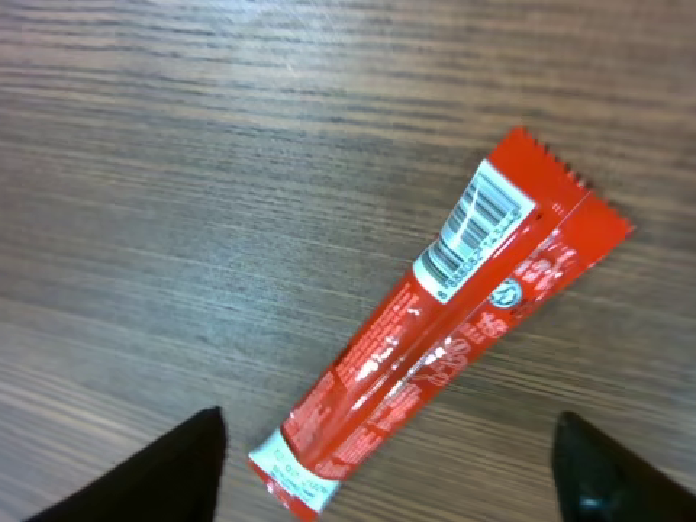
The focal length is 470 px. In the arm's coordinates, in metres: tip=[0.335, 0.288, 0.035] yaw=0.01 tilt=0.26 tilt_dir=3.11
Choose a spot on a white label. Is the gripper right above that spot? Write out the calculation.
White label: pixel (490, 210)
Going straight down, the gripper lands at: (423, 337)
Error right in the picture ≈ 0.014 m
Error up in the picture ≈ 0.036 m
Picture right, in the arm's axes = (cos(yaw), sin(yaw)) = (cos(0.01), sin(0.01)) = (1.000, 0.010)
Picture up, in the arm's axes = (-sin(yaw), cos(yaw)) = (-0.010, 1.000)
Move = error right * picture right + error up * picture up = 0.014 * (1.000, 0.010) + 0.036 * (-0.010, 1.000) = (0.014, 0.036) m
Goal = tip + move = (0.335, 0.288) + (0.014, 0.036) = (0.349, 0.324) m
Distance to move = sqrt(0.014^2 + 0.036^2) = 0.039 m
Lined up (within 0.02 m)? 0.039 >= 0.02, so no
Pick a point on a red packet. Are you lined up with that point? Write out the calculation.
Red packet: pixel (529, 231)
Going straight down, the gripper lands at: (423, 337)
Error right in the picture ≈ 0.024 m
Error up in the picture ≈ 0.033 m
Picture right, in the arm's axes = (cos(yaw), sin(yaw)) = (cos(0.01), sin(0.01)) = (1.000, 0.010)
Picture up, in the arm's axes = (-sin(yaw), cos(yaw)) = (-0.010, 1.000)
Move = error right * picture right + error up * picture up = 0.024 * (1.000, 0.010) + 0.033 * (-0.010, 1.000) = (0.024, 0.033) m
Goal = tip + move = (0.335, 0.288) + (0.024, 0.033) = (0.359, 0.321) m
Distance to move = sqrt(0.024^2 + 0.033^2) = 0.041 m
Lined up (within 0.02 m)? 0.041 >= 0.02, so no
